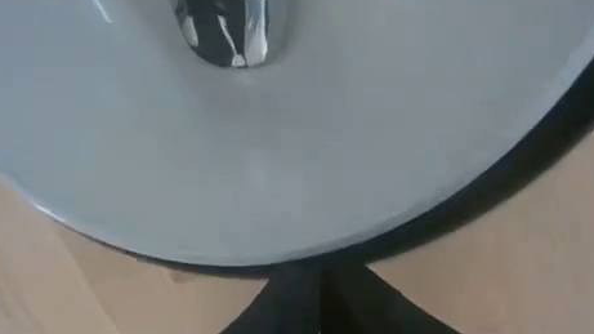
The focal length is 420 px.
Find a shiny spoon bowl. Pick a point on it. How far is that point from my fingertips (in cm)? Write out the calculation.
Where the fingertips would meet: pixel (320, 267), depth ≈ 10.9 cm
Shiny spoon bowl: pixel (223, 14), depth ≈ 14.0 cm
Forward = object depth − fingertip depth = 14.0 − 10.9 = 3.1 cm
Right of the fingertips ≈ -2.9 cm
Down from the fingertips ≈ -7.9 cm
Straight-line distance = √(forward² + right² + down²) = √(3.1² + (-2.9)² + (-7.9)²) = 9.0 cm
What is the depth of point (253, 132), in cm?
14.0
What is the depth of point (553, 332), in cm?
17.5
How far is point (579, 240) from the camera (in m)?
0.159
